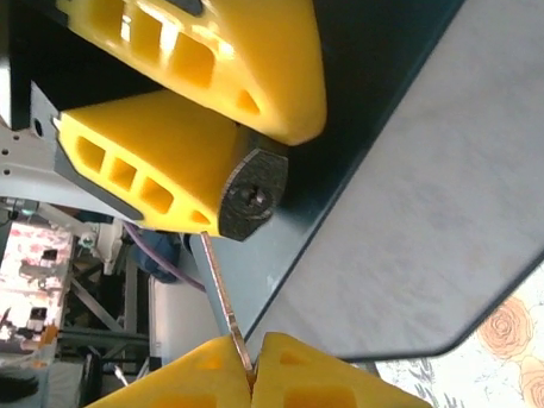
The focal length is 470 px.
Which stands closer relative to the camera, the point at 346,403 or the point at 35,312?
the point at 346,403

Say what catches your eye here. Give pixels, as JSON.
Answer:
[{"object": "box", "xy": [383, 30]}, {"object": "key", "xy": [224, 297]}]

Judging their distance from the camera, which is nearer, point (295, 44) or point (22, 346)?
point (295, 44)

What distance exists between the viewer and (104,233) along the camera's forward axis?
1.45 metres

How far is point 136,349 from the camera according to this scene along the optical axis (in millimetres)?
3465

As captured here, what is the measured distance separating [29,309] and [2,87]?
12.819ft

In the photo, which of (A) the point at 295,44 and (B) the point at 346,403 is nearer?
(B) the point at 346,403

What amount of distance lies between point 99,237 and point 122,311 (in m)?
2.43

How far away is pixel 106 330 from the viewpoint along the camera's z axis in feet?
11.73

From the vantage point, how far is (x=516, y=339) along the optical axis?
0.907 feet

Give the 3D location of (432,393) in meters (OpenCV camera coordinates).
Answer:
(0.107, 0.126, 0.321)

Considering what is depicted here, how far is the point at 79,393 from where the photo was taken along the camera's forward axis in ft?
8.22

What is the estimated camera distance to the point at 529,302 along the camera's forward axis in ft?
0.90

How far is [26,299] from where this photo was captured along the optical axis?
352.7 cm

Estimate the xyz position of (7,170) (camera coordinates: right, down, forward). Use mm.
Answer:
(-235, -29, 397)

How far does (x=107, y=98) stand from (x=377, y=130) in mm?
80

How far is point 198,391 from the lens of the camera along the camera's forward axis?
72mm

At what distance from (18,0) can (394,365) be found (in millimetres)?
338
